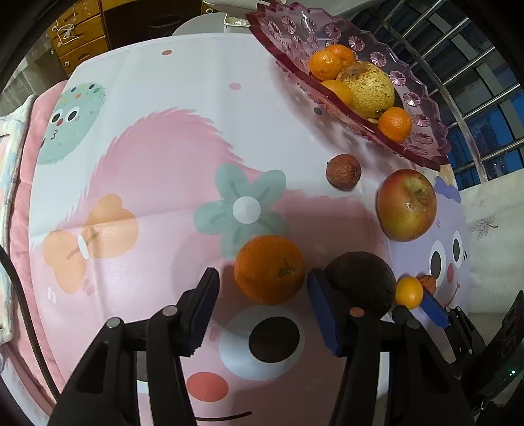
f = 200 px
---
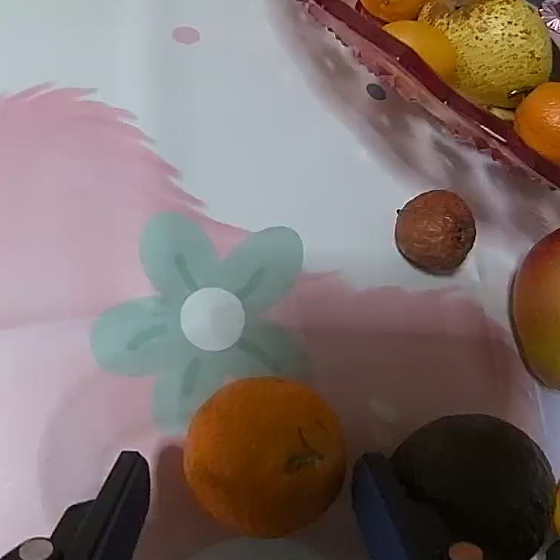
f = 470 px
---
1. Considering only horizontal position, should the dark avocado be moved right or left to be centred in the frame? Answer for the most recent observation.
left
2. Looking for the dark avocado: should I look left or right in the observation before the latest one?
right
